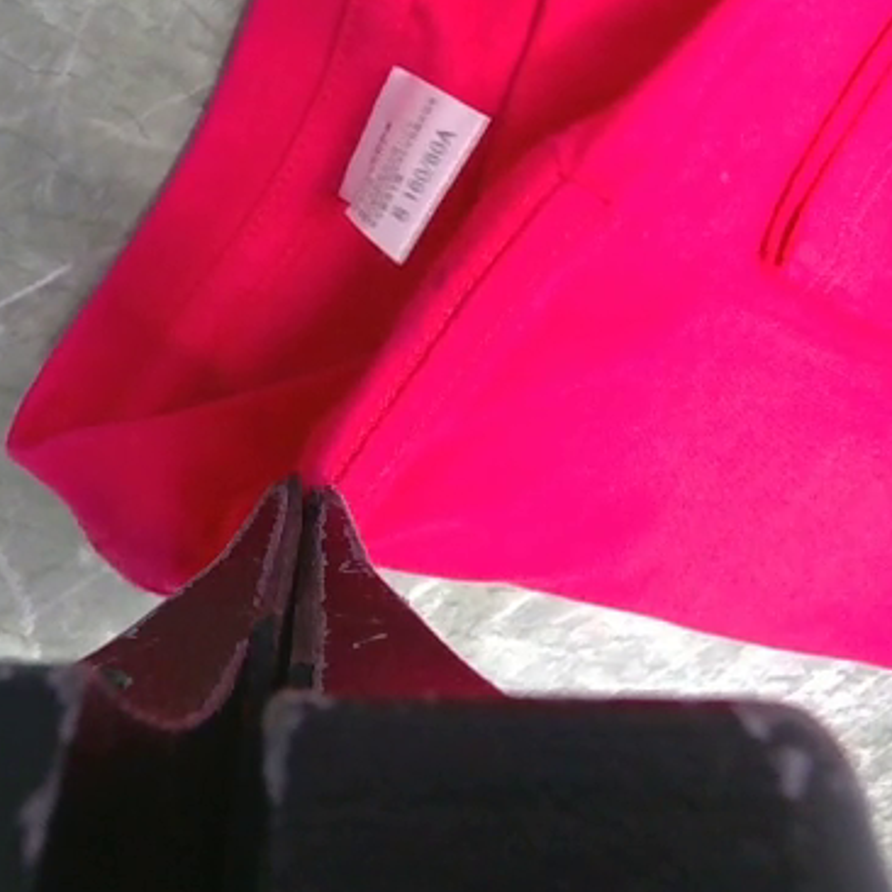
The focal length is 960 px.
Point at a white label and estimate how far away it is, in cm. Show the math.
Pixel: (417, 142)
Opposite edges: (362, 230), (442, 93)
Size in the image = √((442 − 362)² + (230 − 93)²) = 159 px
Real size ≈ 2.6 cm
Distance = focal length × real size / size in the image = 960 × 2.6 / 159 = 15.7 cm
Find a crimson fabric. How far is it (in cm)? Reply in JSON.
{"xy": [749, 349], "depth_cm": 24.5}
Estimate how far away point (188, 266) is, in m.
0.173
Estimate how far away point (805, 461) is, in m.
0.282
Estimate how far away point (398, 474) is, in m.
0.213
